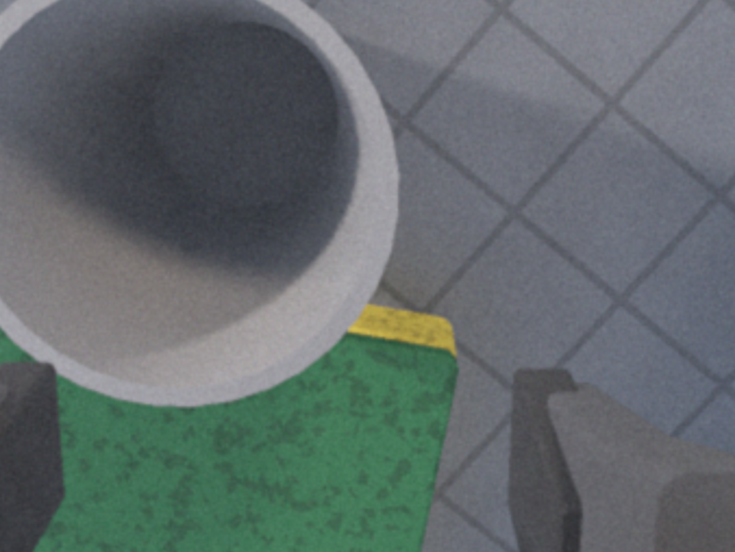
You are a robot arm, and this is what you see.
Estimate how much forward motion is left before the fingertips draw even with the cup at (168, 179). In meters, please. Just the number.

0.102

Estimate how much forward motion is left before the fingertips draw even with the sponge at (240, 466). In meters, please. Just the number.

0.084

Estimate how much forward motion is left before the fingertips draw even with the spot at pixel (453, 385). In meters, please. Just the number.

0.084

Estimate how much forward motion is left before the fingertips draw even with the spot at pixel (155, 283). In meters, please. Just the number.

0.064

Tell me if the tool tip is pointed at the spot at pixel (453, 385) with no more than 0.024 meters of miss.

No

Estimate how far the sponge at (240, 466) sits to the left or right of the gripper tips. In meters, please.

0.019 to the left

